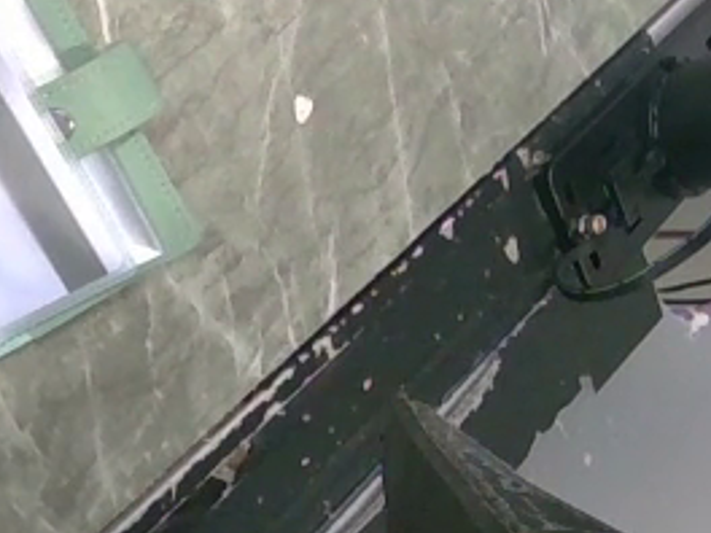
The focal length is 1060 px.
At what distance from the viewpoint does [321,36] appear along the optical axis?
1.309 feet

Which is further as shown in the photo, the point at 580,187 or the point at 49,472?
the point at 580,187

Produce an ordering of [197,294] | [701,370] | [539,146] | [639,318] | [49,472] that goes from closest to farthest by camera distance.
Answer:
[49,472] → [197,294] → [539,146] → [639,318] → [701,370]

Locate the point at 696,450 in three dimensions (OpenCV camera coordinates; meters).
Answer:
(0.175, 0.096, 0.572)

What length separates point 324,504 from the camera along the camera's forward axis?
398 millimetres

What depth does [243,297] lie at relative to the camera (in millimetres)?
374

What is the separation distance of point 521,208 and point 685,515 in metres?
0.20

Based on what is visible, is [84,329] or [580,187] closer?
[84,329]

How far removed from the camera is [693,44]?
0.56 meters

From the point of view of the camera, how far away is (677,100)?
20.18 inches

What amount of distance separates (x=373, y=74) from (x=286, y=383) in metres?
0.13

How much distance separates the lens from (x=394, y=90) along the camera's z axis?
1.398 ft

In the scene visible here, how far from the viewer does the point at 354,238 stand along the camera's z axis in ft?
1.35

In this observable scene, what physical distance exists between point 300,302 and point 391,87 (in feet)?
0.32

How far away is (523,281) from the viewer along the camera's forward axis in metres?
0.48

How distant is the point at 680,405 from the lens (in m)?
0.56

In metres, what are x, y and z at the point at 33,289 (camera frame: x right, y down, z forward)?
(-0.090, 0.006, 0.287)

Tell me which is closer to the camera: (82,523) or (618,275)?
(82,523)

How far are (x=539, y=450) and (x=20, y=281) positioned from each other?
0.898 ft

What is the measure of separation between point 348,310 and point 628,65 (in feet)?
0.70

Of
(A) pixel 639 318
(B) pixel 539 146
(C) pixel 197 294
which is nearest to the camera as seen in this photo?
(C) pixel 197 294

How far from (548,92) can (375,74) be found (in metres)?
0.11

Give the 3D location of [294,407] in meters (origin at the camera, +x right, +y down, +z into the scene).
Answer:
(-0.023, 0.052, 0.390)
